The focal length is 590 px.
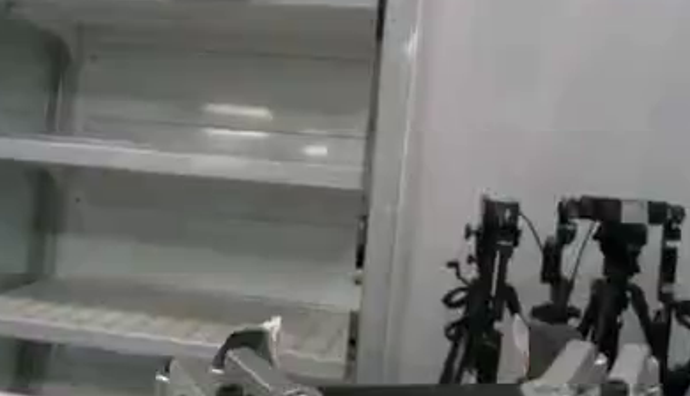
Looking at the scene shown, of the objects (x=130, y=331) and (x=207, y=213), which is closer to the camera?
(x=130, y=331)

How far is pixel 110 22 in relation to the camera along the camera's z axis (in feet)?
4.767

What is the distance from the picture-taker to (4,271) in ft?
4.921

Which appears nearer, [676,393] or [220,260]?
[676,393]

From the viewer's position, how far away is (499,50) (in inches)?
61.83

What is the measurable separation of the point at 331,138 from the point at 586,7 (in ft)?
2.528

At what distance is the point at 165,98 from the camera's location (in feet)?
5.240

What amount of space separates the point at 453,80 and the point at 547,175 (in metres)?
0.364

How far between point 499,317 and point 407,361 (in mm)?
572

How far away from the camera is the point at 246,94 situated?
1.557 metres

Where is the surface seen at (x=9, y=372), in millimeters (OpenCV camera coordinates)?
(-872, 456, 1579)

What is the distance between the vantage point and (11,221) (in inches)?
59.74

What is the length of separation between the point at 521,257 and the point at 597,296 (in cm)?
37.1

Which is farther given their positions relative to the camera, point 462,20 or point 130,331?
point 462,20

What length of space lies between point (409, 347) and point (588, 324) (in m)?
0.550

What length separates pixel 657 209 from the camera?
1172mm

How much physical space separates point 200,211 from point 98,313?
0.361m

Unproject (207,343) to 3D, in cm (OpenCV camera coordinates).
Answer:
(-26.5, 28.5, 115.8)

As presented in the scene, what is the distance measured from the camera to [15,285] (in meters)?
1.543

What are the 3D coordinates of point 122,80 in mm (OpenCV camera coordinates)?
(-589, -313, 1618)

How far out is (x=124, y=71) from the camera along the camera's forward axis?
1616 mm
